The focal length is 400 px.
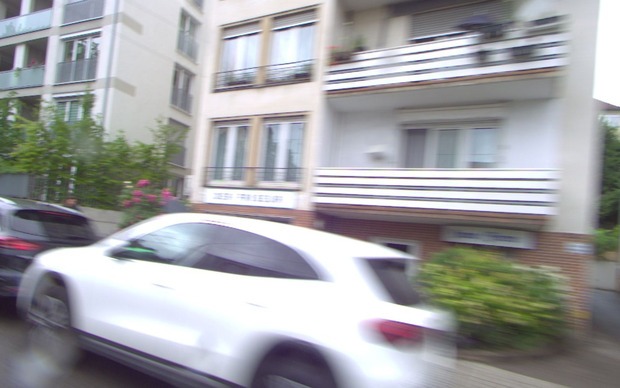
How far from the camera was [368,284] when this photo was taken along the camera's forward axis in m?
2.68

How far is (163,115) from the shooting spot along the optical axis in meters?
20.2

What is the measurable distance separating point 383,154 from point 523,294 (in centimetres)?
527

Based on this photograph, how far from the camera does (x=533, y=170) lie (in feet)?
29.8

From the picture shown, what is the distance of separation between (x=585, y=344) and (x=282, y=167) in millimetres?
7560

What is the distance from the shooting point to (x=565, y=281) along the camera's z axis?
739cm

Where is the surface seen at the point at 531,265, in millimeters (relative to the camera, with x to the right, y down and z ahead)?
(4692, 1464, 8814)

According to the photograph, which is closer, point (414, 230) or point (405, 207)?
point (405, 207)

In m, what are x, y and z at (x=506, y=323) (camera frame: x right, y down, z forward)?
(2.95, 1.88, 6.16)

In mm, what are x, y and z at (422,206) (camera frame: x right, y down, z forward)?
(2424, 277, 8939)

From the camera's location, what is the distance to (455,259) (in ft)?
23.8

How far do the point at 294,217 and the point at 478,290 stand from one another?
17.2 feet

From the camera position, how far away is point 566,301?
6.87 m

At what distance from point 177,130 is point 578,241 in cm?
1484

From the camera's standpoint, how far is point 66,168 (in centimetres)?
1485

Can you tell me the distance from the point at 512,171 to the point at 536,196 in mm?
640

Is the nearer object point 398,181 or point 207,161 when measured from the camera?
point 398,181

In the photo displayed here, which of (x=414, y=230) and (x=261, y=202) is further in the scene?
(x=261, y=202)

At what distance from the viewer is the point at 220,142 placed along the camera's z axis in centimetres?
1218

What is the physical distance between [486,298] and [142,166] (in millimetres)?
15306

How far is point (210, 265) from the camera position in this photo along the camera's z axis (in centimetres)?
321

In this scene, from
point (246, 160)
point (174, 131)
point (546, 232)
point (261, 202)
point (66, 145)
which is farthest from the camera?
point (174, 131)

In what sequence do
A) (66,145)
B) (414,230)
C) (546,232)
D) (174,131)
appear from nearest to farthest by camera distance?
(546,232), (414,230), (66,145), (174,131)
